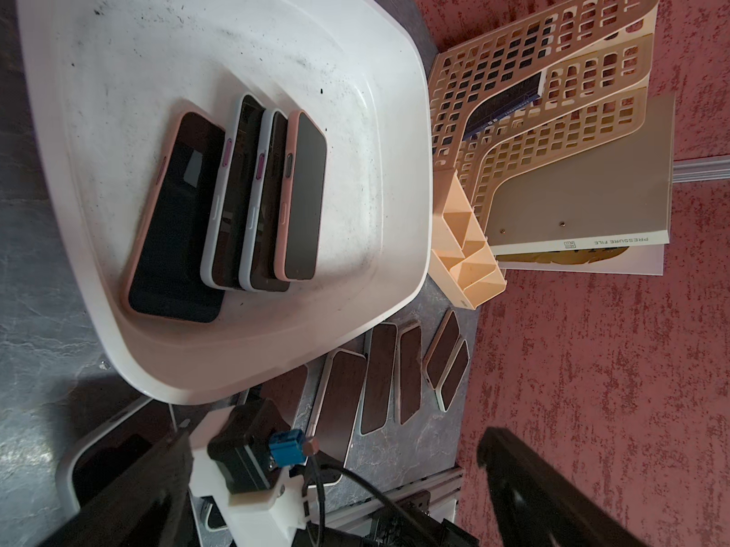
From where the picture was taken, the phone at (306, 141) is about 29.2 cm away.
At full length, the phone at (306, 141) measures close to 14.8 cm.
